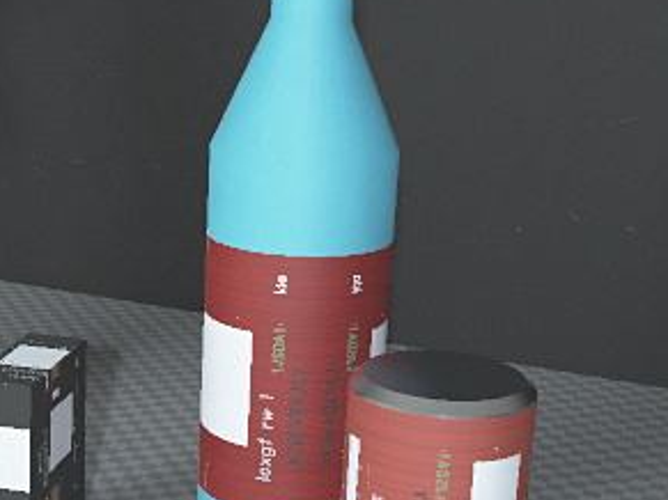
Operator: Along the viewing direction, how far away is the box @ x=26, y=455? No need to be exact.
Robot: About 63 centimetres
Operator: Taking 200 centimetres as the threshold, is the spot at x=242, y=301 beyond it from the camera? Reply YES or NO.
Robot: NO
Operator: From the camera, how far is the spot at x=297, y=58? No need to be exact.
Robot: About 61 centimetres
Operator: Which is closer to the camera if you compare the spot at x=363, y=478 and the spot at x=600, y=143?
Robot: The spot at x=363, y=478
